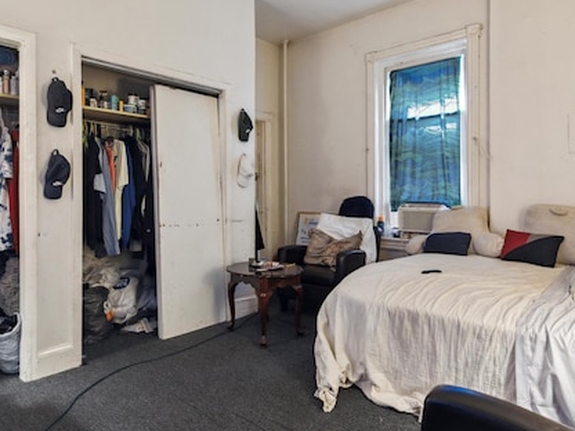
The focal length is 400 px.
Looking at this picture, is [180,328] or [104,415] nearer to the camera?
[104,415]

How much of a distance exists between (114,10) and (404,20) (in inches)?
107

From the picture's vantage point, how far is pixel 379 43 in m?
4.12

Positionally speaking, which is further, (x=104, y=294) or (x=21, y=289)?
(x=104, y=294)

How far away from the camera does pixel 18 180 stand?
262 centimetres

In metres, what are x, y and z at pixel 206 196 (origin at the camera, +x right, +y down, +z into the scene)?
(-0.70, -0.17, 3.51)

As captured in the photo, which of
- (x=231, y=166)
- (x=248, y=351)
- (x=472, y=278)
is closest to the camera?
(x=472, y=278)

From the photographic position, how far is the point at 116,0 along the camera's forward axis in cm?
284

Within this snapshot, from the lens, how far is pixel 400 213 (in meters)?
4.11

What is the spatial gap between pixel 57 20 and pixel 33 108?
0.62 meters

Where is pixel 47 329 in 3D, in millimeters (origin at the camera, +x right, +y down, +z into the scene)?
(-1528, 720, 2644)

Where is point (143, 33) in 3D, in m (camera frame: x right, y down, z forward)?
(-1.10, -1.39, 3.00)

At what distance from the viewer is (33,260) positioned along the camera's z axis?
2536 millimetres

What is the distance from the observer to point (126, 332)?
3.40m

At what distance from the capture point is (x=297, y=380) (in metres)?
2.51

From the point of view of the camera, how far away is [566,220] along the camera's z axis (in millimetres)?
2950

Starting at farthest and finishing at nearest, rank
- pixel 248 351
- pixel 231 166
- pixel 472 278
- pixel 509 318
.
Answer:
pixel 231 166, pixel 248 351, pixel 472 278, pixel 509 318

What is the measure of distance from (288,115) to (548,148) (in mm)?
2849

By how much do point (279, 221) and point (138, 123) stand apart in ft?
7.02

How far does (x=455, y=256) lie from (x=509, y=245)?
1.32 ft

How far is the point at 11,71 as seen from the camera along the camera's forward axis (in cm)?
264

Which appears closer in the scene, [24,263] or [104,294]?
[24,263]

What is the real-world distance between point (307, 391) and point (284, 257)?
1669 millimetres
